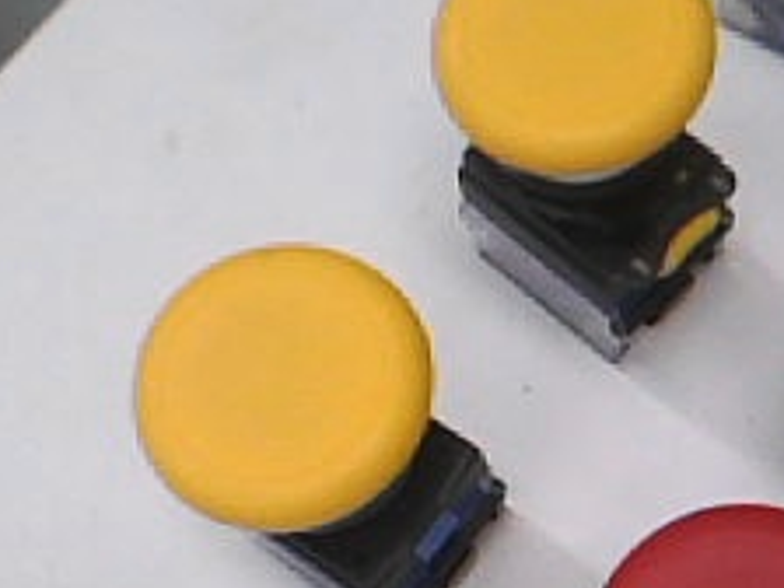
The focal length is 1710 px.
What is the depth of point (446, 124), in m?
0.307
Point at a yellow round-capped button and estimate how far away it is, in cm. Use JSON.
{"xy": [288, 365], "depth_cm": 21.4}
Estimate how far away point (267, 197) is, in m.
0.305
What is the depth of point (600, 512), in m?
0.285
